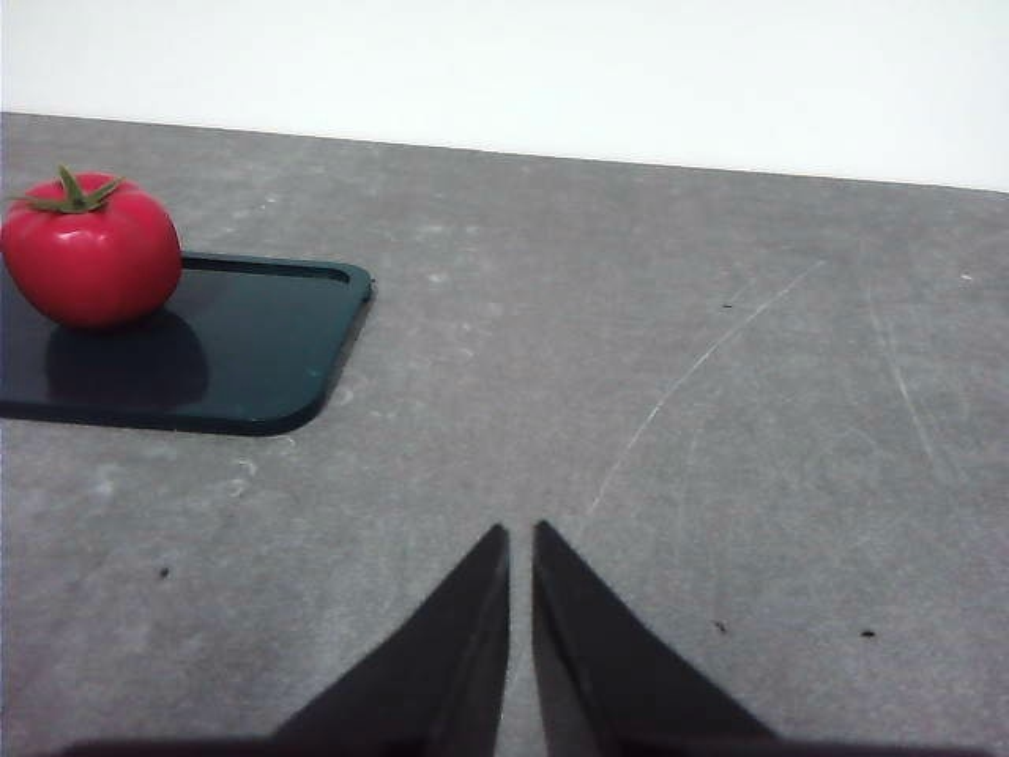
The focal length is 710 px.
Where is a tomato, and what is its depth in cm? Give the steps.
Location: (89, 245)
Endpoints: (46, 183), (138, 315)
Size in the image = √((138 − 46)² + (315 − 183)²) = 161 px
Real size ≈ 7.9 cm
Distance from the camera = focal length × real size ÷ size in the image = 710 × 7.9 ÷ 161 = 34.8 cm
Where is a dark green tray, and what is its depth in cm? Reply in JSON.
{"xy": [240, 355], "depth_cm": 35.8}
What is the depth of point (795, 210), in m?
0.610
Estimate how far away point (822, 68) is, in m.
0.642
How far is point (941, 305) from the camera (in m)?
0.477
